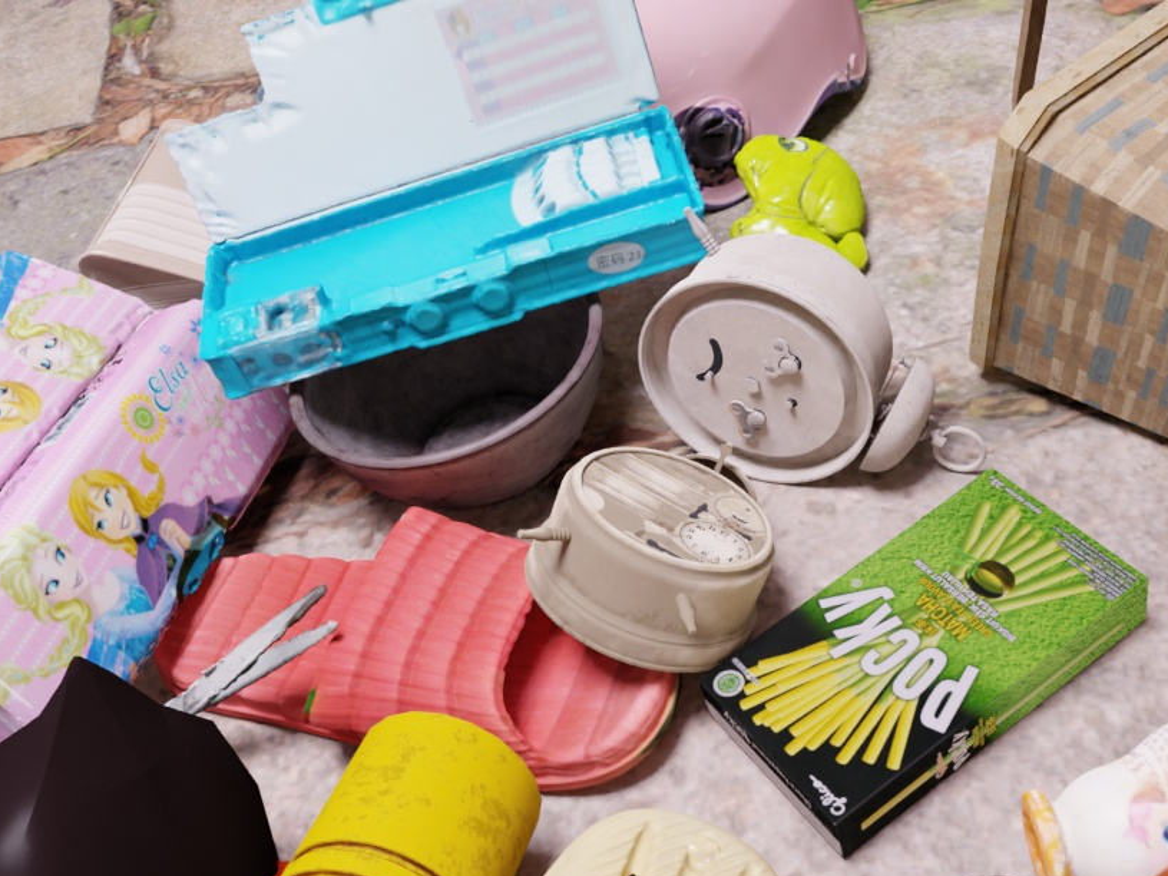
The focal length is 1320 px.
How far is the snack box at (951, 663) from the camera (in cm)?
48.9
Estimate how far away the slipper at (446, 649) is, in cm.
53.3
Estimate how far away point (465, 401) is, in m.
0.575
